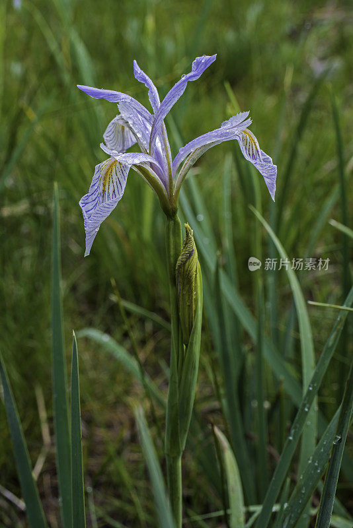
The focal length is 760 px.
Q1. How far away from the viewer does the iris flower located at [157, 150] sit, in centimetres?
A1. About 29.9 centimetres.

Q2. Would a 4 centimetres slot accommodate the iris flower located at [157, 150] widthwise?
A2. No.

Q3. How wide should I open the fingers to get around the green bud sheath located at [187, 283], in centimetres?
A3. About 0.7 centimetres.

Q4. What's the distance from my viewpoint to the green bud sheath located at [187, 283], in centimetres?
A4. About 28.6 centimetres.

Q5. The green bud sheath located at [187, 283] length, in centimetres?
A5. About 4.5 centimetres.

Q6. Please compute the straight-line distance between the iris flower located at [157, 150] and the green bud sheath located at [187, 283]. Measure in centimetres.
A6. About 5.5 centimetres.

